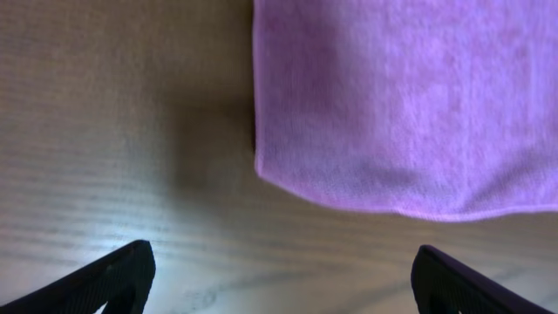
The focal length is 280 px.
Q1. Point the gripper at the mauve cloth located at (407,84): going by the camera picture, up or down?
A1. up

Q2. Is the mauve cloth on the left or right of the gripper as seen in the photo?
A2. right

Q3. In gripper-forward terms, how far away is the mauve cloth from the tips? Answer in cm.
A3. 13.9 centimetres

